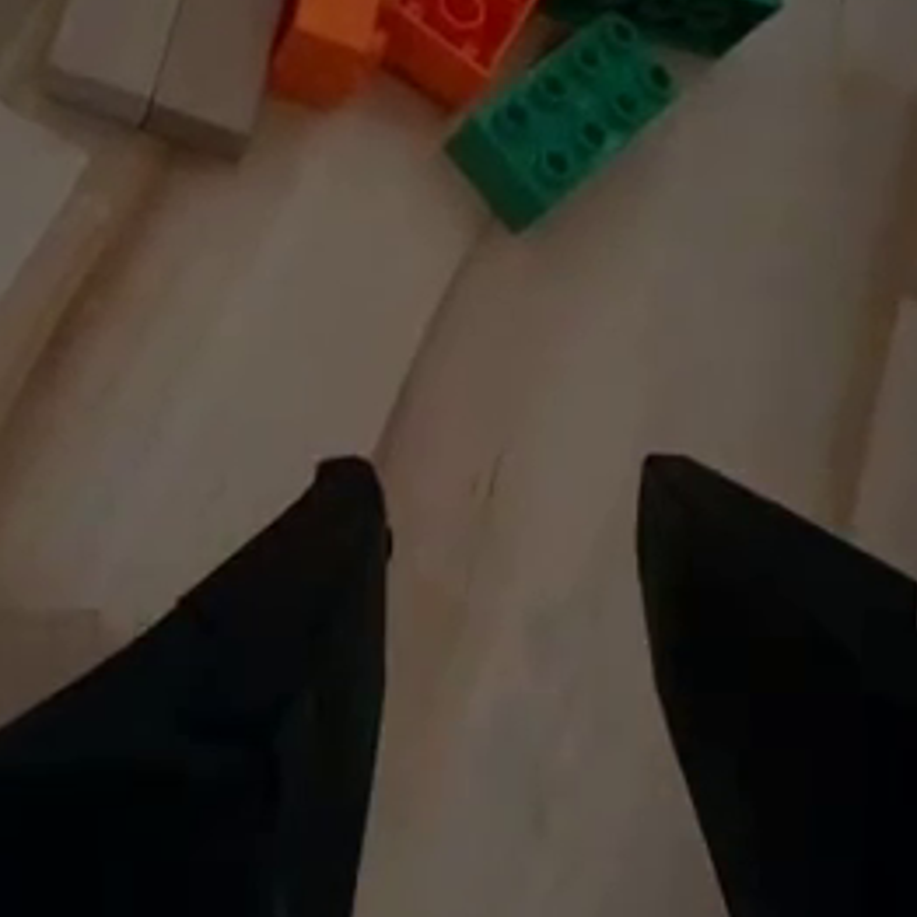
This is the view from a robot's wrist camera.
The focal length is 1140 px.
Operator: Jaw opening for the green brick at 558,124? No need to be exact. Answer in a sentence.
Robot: From the image, the width of the green brick at 558,124 is estimated at 0.03 metres.
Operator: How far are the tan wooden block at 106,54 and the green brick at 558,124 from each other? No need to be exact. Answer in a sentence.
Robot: The direct distance between the tan wooden block at 106,54 and the green brick at 558,124 works out to 0.12 metres.
